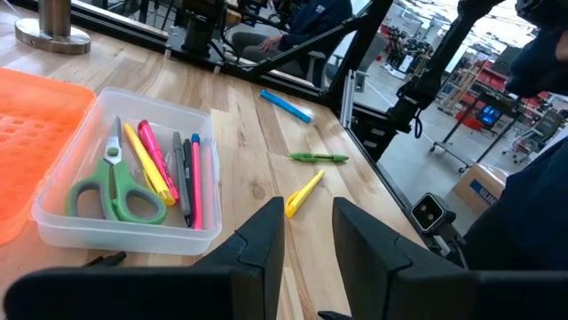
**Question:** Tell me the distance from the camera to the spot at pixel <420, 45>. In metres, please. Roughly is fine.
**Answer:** 4.2 metres

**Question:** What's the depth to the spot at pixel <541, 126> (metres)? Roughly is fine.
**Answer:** 3.6 metres

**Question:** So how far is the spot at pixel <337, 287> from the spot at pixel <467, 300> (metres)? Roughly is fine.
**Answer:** 0.3 metres

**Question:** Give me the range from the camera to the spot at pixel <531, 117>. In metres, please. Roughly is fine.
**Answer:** 3.7 metres

